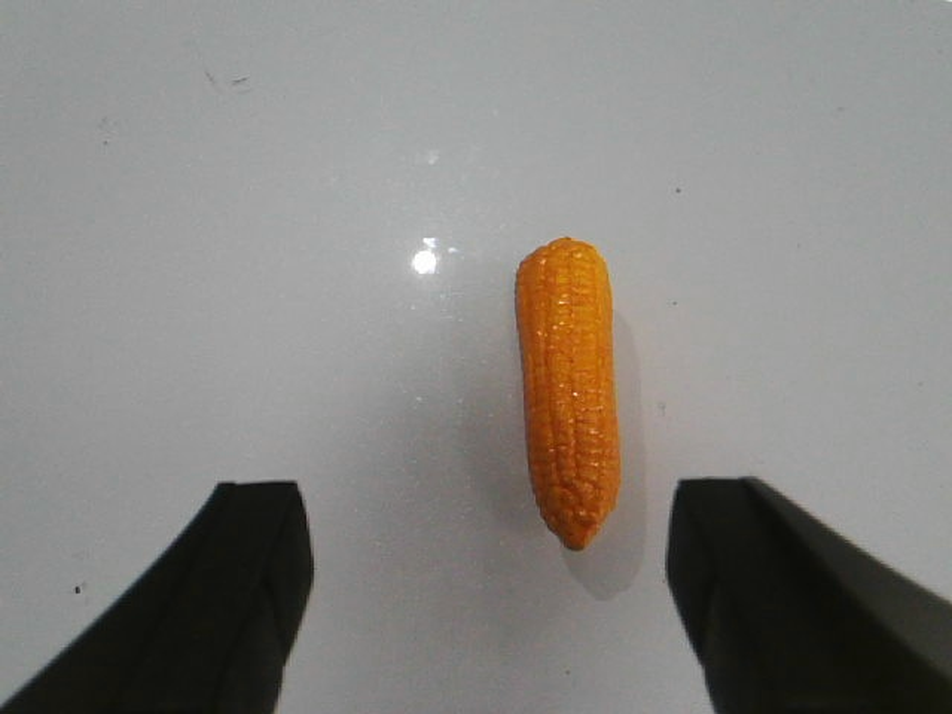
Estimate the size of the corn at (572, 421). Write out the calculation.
Real size: about 13.4 cm
Edges: (559, 240), (582, 548)
Apparent size = sqrt((582 - 559)^2 + (548 - 240)^2) = 309 px
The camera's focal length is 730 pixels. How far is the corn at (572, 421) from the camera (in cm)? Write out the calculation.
Depth = focal length * real size / apparent size = 730 * 13.4 / 309 = 31.7 cm
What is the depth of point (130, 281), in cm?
41.4
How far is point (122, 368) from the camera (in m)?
0.39
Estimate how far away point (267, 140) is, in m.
0.44
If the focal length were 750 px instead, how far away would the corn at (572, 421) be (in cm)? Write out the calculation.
Depth = focal length * real size / apparent size = 750 * 13.4 / 309 = 32.5 cm
